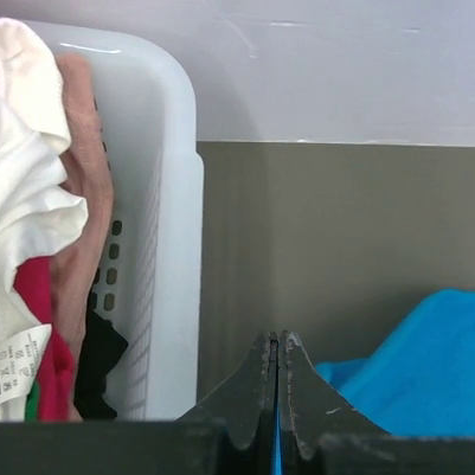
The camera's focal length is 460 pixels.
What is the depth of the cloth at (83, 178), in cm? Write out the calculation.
Actual span ≈ 13.7 cm
Edge pixels: (79, 351), (86, 61)
Span in pixels = √((86 - 79)² + (351 - 61)²) = 290 px
Distance = focal length · actual span / span in pixels = 460 · 13.7 / 290 = 21.7 cm
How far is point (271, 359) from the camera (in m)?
0.117
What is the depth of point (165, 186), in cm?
19.0
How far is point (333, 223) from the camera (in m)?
0.311
